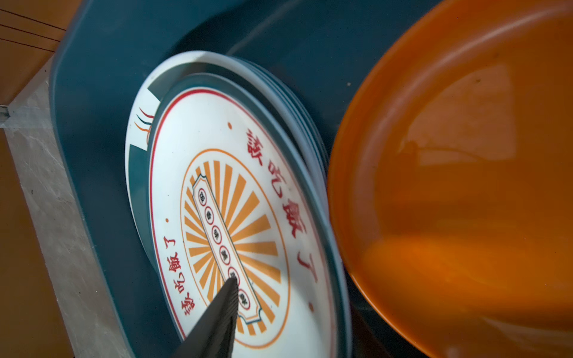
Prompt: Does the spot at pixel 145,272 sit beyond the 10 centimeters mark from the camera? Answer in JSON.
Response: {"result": true}

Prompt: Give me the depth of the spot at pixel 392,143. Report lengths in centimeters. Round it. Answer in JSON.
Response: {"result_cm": 9}

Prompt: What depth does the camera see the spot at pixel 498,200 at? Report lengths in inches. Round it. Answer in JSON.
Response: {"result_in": 3}

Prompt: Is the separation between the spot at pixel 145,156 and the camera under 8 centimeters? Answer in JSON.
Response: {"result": false}

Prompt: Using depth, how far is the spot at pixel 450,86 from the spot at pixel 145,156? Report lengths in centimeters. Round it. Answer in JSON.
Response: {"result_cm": 20}

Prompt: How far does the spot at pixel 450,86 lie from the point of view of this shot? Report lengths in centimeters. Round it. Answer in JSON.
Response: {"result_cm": 8}

